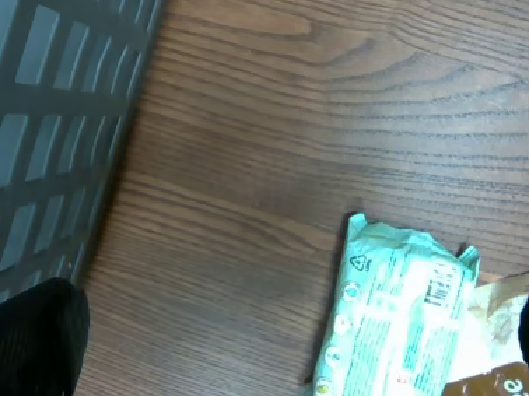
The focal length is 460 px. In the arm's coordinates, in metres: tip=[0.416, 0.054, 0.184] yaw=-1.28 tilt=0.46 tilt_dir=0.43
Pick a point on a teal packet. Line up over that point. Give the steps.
Teal packet: pixel (405, 284)
Spot straight below the gripper: (314, 200)
Error right in the picture ≈ 0.052 m
Error up in the picture ≈ -0.045 m
Picture right, in the arm's axes = (cos(yaw), sin(yaw)) = (cos(-1.28), sin(-1.28)) = (0.287, -0.958)
Picture up, in the arm's axes = (-sin(yaw), cos(yaw)) = (0.958, 0.287)
Move = error right × picture right + error up × picture up = 0.052 × (0.287, -0.958) + (-0.045) × (0.958, 0.287) = (-0.028, -0.063) m
Target = tip + move = (0.416, 0.054) + (-0.028, -0.063) = (0.388, -0.009) m
Length of the move = √((-0.028)² + (-0.063)²) = 0.069 m
Lined up already (within 0.02 m)? 0.069 ≥ 0.02, so no
